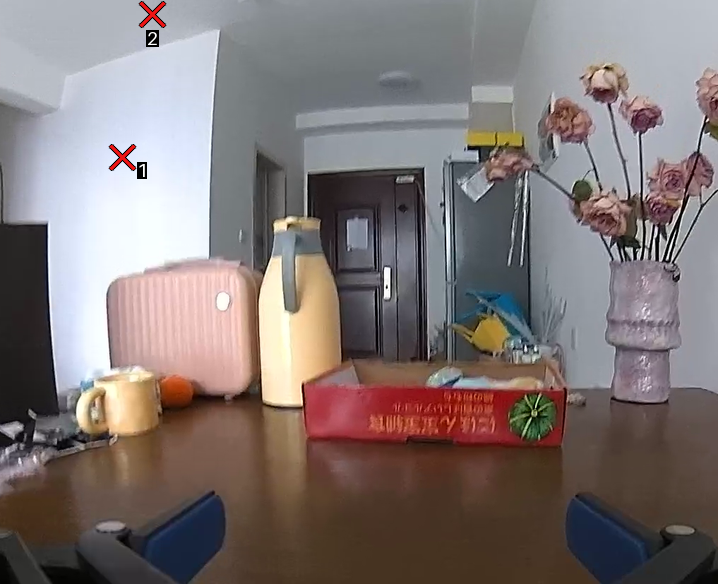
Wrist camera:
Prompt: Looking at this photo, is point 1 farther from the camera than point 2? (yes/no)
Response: yes

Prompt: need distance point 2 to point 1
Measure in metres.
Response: 1.0

